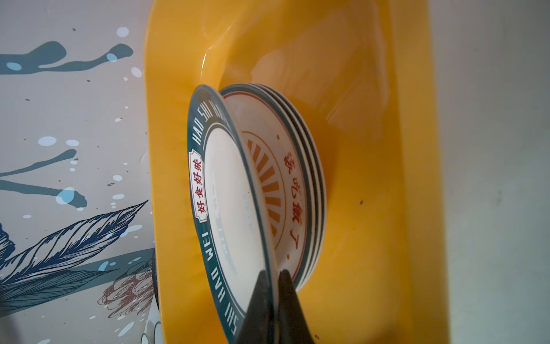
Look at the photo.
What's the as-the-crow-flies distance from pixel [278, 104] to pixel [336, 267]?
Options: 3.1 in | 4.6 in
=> 4.6 in
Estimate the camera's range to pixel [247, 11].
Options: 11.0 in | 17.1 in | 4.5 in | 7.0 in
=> 7.0 in
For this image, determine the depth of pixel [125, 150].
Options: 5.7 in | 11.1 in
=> 11.1 in
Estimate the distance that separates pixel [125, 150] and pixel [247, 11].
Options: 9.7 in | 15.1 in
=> 9.7 in
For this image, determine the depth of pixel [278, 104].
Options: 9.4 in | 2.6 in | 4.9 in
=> 4.9 in
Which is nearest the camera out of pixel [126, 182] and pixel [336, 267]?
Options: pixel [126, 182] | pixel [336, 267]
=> pixel [336, 267]
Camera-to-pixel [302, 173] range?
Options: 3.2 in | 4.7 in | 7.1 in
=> 4.7 in
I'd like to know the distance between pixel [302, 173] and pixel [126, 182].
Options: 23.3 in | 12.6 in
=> 12.6 in
